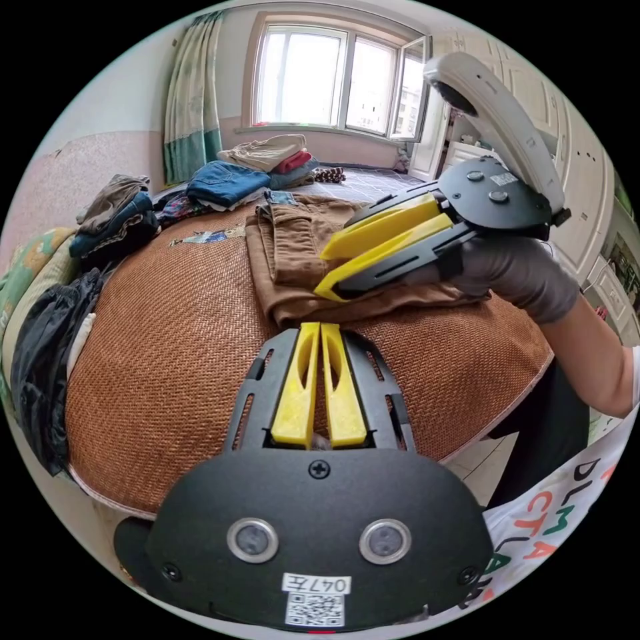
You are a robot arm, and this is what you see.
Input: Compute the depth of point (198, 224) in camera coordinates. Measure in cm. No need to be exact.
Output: Somewhere near 52 centimeters.
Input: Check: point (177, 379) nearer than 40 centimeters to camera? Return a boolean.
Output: True
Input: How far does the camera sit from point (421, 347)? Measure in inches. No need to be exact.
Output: The depth is 10 inches.
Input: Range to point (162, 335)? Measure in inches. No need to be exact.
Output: I'd estimate 9 inches.
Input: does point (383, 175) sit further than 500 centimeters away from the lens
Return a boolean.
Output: False
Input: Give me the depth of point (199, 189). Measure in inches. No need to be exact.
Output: Around 22 inches.
